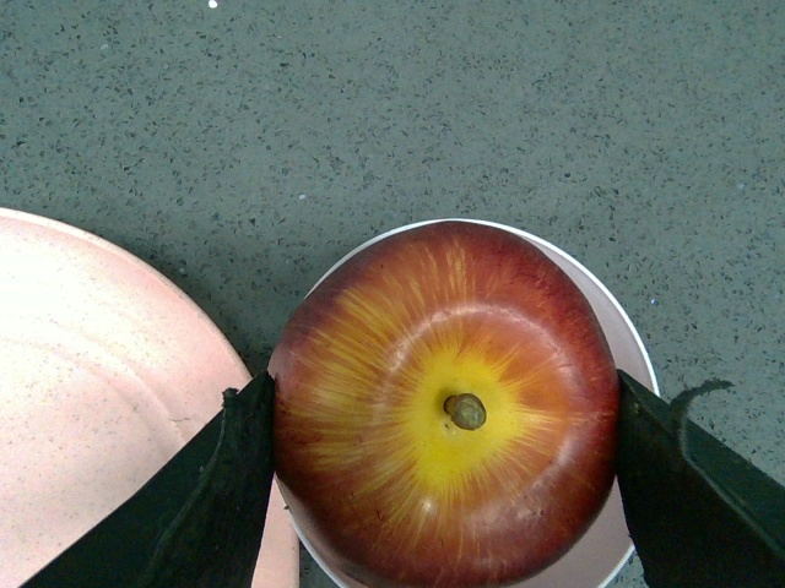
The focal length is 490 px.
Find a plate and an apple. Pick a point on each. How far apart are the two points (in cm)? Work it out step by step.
Plate: pixel (118, 368), depth ~ 16.2 cm
Apple: pixel (445, 376), depth ~ 8.7 cm
Gap in the image plane ~ 10.1 cm
Depth gap = 16.2 - 8.7 = 7.5 cm
Straight-line distance = sqrt(gap in the image plane**2 + depth gap**2) = sqrt(10.1**2 + 7.5**2) = 12.6 cm
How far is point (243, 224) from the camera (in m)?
0.192
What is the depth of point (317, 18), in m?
0.230
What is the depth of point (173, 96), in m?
0.205
